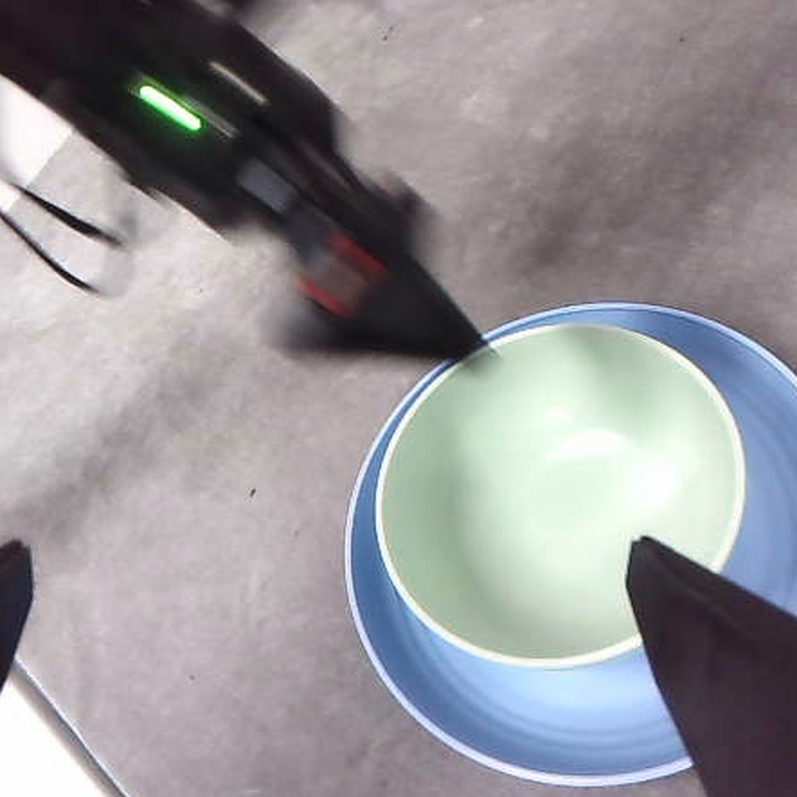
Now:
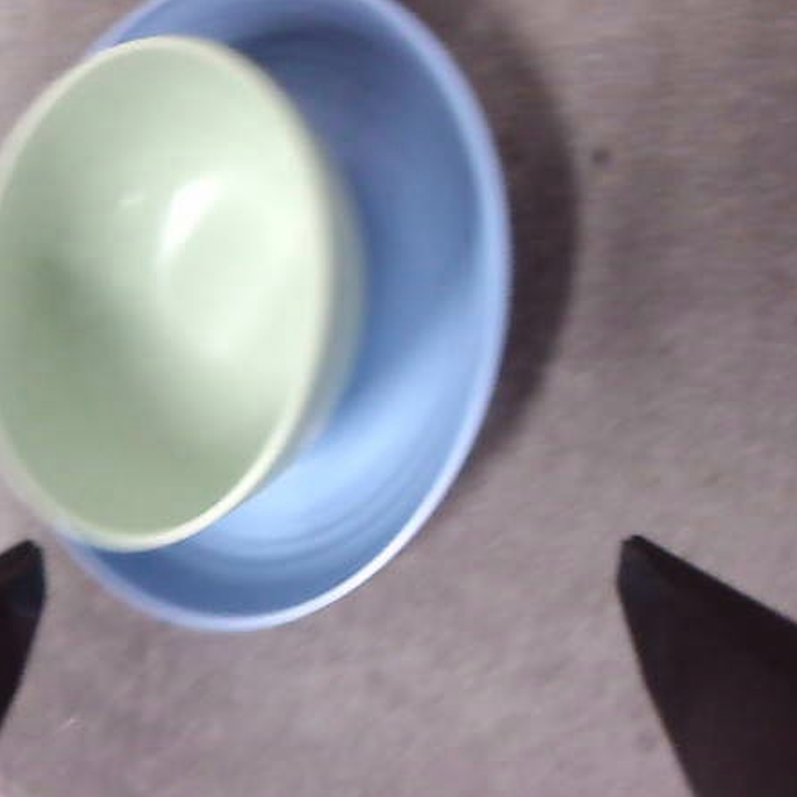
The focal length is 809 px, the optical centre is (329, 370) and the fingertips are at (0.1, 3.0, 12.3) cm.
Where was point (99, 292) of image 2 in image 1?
[475, 472]
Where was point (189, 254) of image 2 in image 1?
[558, 479]
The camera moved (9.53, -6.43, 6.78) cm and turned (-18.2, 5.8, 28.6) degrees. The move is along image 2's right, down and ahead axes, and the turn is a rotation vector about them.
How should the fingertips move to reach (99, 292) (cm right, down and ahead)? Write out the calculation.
Same point in image 1: (475, 472)
Lens distortion: small
With the camera's turn undone = (475, 472) rotated by (18.2, -5.8, -28.6) degrees = (364, 160)
Parallax in x = 364 - 99 = 265 px
Pixels from centre = 364 - 329 = 35 px
Depth = (focal length * move right - pixels from centre * move ahead) / parallax = (809 * 9.53 - 35 * 6.78) / 265 = (7709.77 - 237.3) / 265 = 7472.47 / 265 = 28.2 cm
Right of the camera = (x - centre x) * depth / focal length = (99 - 329) * 28.2 / 809 = -8.0 cm
Down from the camera = (y - centre y) * depth / focal length = (292 - 370) * 28.2 / 809 = -2.7 cm
From the fingertips = (right, down, depth) - fingertips = (-8.0, -2.7, 28.2) - (0.1, 3.0, 12.3) = (-8.1, -5.7, 15.9) cm
Between the fingers? no
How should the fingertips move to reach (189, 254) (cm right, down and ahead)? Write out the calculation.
Same point in image 1: (558, 479)
Lens distortion: small
With the camera's turn undone = (558, 479) rotated by (18.2, -5.8, -28.6) degrees = (440, 126)
Parallax in x = 440 - 189 = 251 px
Pixels from centre = 440 - 329 = 111 px
Depth = (focal length * move right - pixels from centre * move ahead) / parallax = (809 * 9.53 - 111 * 6.78) / 251 = (7709.77 - 752.58) / 251 = 6957.19 / 251 = 27.7 cm
Right of the camera = (x - centre x) * depth / focal length = (189 - 329) * 27.7 / 809 = -4.8 cm
Down from the camera = (y - centre y) * depth / focal length = (254 - 370) * 27.7 / 809 = -4.0 cm
From the fingertips = (right, down, depth) - fingertips = (-4.8, -4.0, 27.7) - (0.1, 3.0, 12.3) = (-4.9, -7.0, 15.4) cm
Between the fingers? no
